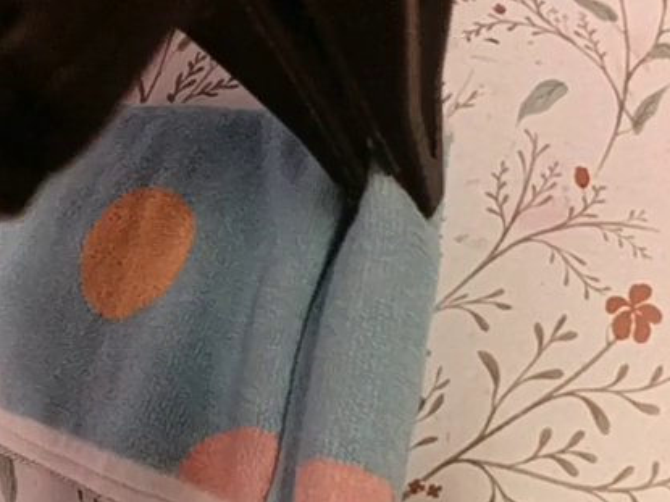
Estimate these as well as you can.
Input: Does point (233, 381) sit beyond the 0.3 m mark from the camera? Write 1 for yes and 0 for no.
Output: 0
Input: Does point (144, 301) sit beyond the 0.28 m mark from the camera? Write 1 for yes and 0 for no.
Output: 0
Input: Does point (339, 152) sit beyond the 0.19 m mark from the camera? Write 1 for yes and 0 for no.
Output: 0
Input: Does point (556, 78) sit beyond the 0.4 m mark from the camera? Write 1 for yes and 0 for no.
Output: 0
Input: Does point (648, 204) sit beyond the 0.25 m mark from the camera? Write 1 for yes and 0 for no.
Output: 0
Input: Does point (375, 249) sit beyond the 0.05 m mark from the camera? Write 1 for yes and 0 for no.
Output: 1
